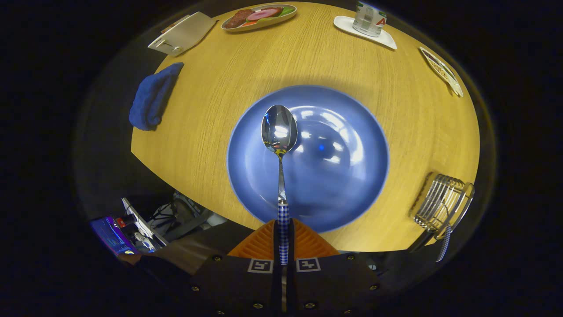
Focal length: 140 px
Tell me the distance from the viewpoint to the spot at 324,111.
0.174 metres.
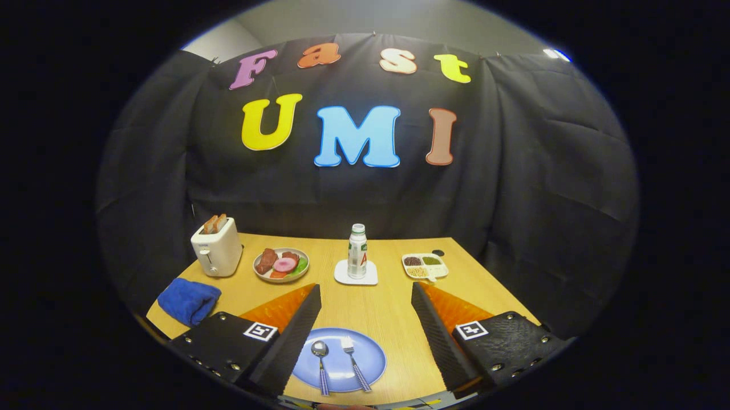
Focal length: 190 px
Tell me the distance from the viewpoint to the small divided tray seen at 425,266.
0.642 metres.
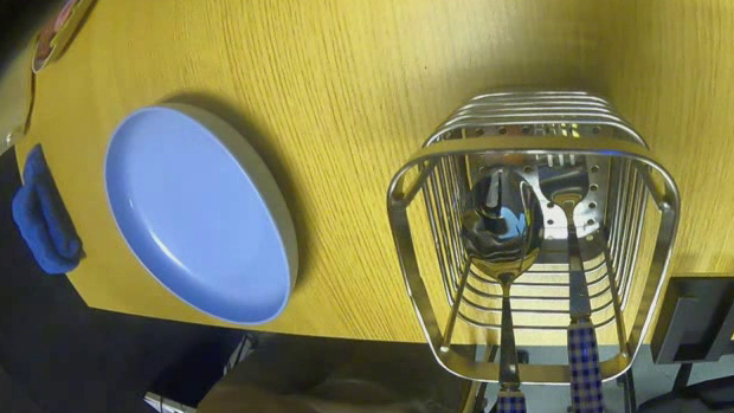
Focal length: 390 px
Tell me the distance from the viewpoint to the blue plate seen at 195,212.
0.313 metres.
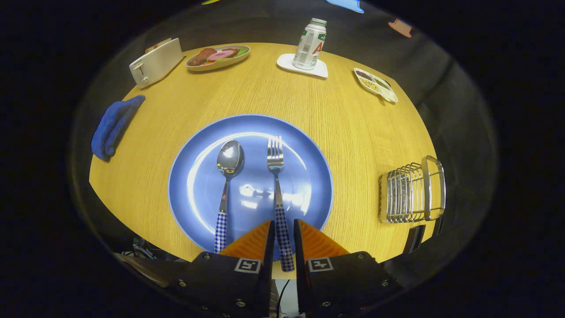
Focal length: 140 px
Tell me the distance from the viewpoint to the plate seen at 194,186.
0.162 metres.
